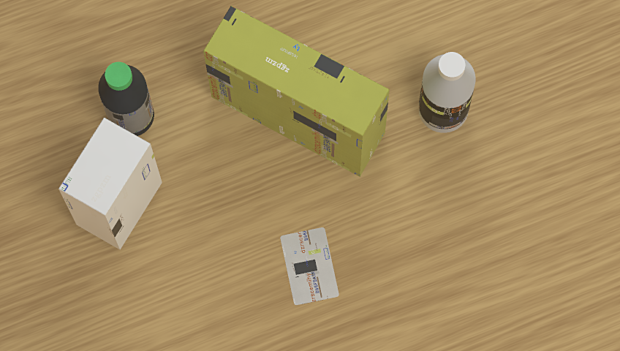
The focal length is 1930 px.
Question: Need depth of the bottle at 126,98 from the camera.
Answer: Roughly 2.21 m

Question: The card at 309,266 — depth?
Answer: Roughly 2.28 m

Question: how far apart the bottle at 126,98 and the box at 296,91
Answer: Roughly 0.20 m

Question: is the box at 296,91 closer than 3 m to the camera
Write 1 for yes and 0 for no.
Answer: 1

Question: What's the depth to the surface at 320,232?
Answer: Roughly 2.29 m

